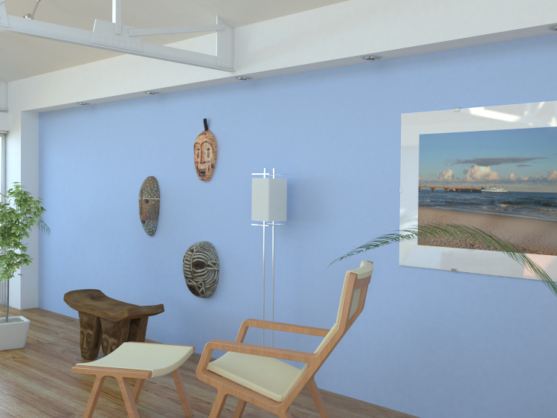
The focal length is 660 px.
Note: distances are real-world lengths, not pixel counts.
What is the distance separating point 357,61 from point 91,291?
3.07 meters

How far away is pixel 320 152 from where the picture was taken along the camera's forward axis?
4525 millimetres

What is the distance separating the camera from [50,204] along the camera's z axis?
291 inches

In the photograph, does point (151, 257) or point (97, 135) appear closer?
point (151, 257)

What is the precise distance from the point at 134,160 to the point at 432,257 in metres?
3.30

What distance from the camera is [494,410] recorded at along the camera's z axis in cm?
362

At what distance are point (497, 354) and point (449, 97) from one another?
4.86 ft

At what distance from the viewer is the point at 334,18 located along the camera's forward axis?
164 inches

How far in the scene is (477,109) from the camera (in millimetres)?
3657

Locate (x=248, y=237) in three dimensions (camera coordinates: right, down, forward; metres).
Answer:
(-0.23, 0.22, 5.06)

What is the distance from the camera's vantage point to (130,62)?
585 centimetres

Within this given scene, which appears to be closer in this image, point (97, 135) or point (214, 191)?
point (214, 191)

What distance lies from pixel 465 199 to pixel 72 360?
3.38m

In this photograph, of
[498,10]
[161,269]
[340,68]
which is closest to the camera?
[498,10]

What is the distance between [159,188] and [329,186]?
2003 mm

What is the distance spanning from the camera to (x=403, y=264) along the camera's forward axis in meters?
4.03

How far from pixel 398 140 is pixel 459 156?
447mm

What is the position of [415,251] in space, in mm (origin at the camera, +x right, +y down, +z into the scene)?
(831, 260, 3968)

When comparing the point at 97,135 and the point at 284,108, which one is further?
the point at 97,135

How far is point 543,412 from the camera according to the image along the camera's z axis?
11.2 ft

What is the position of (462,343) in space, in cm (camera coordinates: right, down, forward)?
(106, 77, 375)

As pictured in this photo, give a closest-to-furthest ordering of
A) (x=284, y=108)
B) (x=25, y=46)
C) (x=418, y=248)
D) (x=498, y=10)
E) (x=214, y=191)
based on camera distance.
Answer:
(x=498, y=10) → (x=418, y=248) → (x=284, y=108) → (x=214, y=191) → (x=25, y=46)

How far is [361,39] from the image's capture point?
4002 mm
